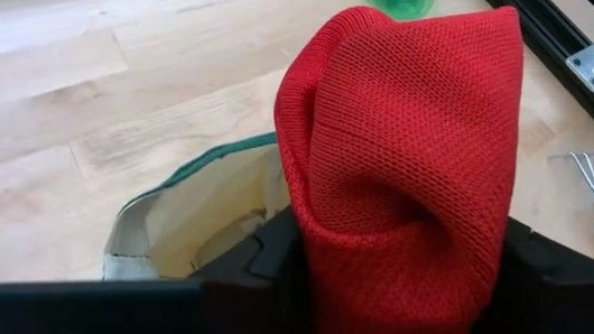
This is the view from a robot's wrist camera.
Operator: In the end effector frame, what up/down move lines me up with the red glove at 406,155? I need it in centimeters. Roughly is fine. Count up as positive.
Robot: 3
